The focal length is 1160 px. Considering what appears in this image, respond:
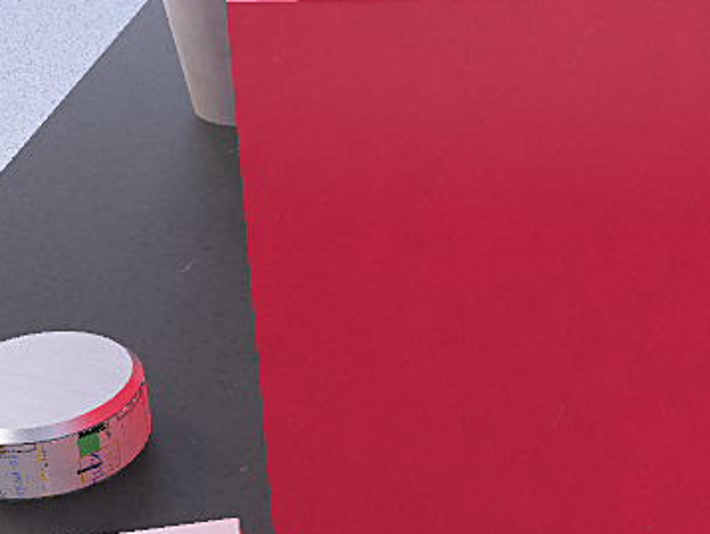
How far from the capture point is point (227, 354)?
0.565 metres

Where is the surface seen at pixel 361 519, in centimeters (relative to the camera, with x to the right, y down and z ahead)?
(0.2, 7.5, 34.3)

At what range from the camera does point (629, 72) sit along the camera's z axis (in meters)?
0.282

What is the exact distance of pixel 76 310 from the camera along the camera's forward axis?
0.612 meters

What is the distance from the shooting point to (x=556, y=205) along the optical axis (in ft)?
0.976

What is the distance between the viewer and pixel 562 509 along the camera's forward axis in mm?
341

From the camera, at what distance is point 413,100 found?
0.937 ft

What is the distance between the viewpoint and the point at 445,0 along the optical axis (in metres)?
0.275

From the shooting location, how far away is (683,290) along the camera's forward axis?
1.011 ft

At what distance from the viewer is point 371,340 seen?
1.036 ft
